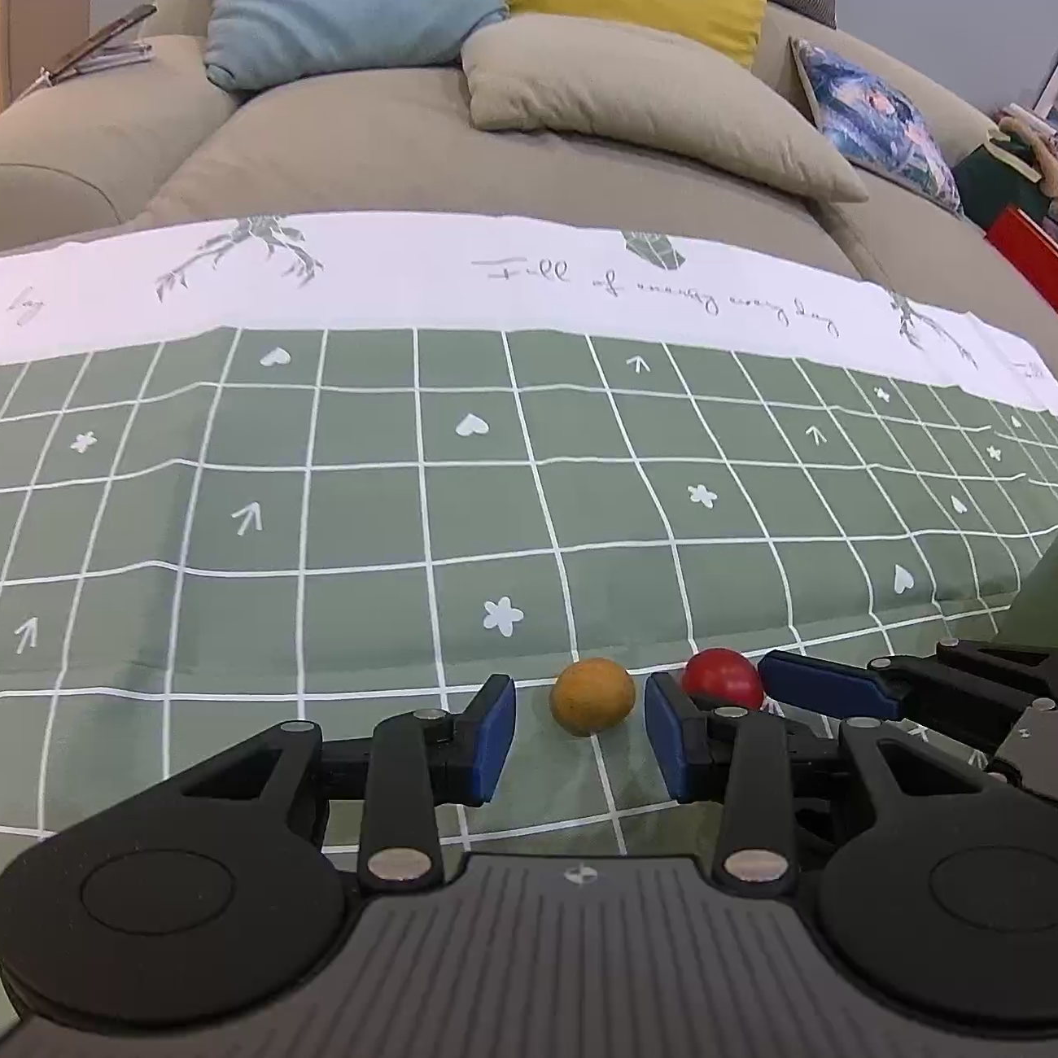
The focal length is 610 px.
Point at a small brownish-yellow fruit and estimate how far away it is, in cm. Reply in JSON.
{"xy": [592, 696], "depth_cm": 18.4}
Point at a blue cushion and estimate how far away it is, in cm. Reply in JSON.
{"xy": [863, 115], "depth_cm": 74.6}
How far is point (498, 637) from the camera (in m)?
0.204
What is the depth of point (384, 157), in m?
0.423
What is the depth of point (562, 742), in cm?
18.9
